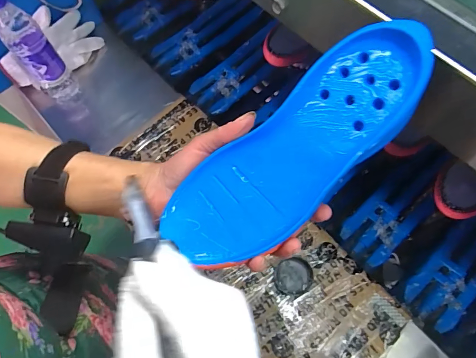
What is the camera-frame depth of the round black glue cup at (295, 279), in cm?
56.2
